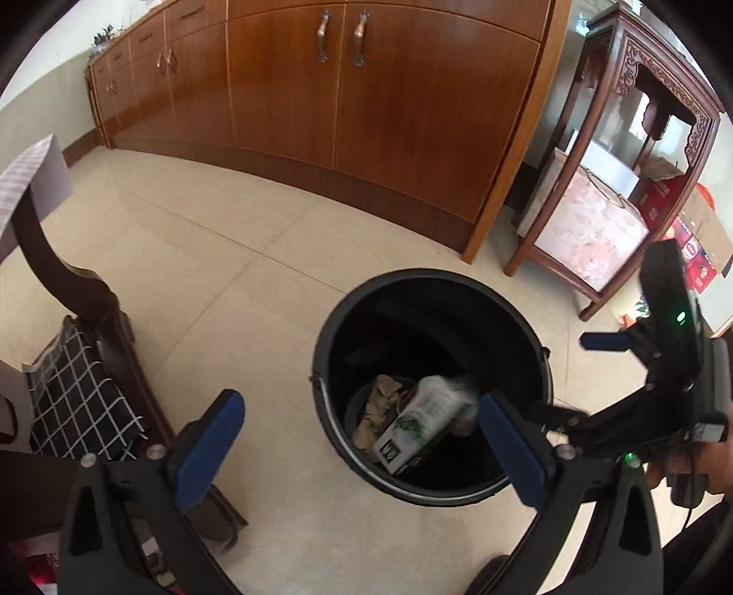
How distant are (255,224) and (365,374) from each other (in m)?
0.502

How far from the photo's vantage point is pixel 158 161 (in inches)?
36.02

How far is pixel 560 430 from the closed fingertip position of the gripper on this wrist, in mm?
138

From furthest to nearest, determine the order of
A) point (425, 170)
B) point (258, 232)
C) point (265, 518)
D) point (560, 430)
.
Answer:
point (258, 232) > point (425, 170) > point (265, 518) > point (560, 430)

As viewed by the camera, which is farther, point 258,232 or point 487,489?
point 258,232

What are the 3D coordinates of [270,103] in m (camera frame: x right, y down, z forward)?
(-0.234, -0.554, 0.566)

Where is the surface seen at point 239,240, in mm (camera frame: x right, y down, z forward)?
(-298, -179, 642)

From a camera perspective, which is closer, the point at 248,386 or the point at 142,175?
the point at 248,386

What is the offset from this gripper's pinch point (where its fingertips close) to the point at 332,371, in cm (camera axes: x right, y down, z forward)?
(-2.4, 2.1, 12.4)

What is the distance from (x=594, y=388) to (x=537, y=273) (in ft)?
1.205

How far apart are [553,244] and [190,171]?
1226 millimetres

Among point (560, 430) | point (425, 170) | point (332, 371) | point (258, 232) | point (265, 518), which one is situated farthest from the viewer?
point (258, 232)

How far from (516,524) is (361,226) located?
76.4cm

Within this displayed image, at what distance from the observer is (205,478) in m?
0.068

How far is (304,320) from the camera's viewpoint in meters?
0.535

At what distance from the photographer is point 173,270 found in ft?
1.883

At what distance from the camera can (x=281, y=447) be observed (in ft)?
1.312

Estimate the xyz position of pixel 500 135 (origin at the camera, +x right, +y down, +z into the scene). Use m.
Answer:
(0.272, -0.337, 0.406)

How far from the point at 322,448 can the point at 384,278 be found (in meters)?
0.290

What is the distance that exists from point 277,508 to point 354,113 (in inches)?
30.58

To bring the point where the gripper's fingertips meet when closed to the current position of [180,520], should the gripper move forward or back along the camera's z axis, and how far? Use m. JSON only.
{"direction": "back", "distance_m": 0.090}

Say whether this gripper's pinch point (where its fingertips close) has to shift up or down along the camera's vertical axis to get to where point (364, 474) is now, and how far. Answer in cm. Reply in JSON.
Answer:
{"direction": "down", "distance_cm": 8.7}

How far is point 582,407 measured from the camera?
469 mm

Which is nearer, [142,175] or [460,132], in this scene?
[460,132]

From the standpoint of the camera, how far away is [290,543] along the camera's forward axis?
312mm

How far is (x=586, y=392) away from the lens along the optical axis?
0.490m

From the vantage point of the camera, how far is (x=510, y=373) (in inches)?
11.72
